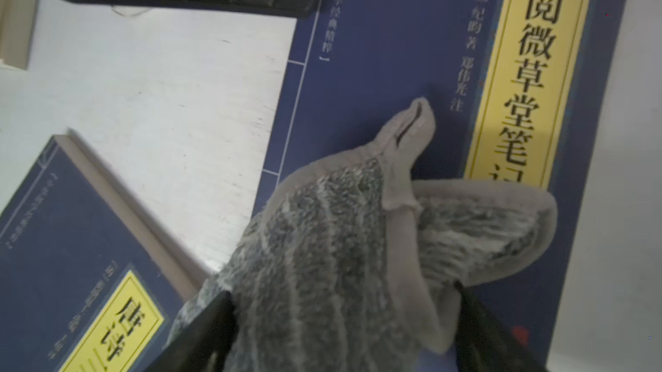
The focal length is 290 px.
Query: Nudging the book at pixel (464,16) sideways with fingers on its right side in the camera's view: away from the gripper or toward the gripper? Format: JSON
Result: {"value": "toward the gripper"}
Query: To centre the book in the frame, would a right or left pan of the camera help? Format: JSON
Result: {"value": "right"}
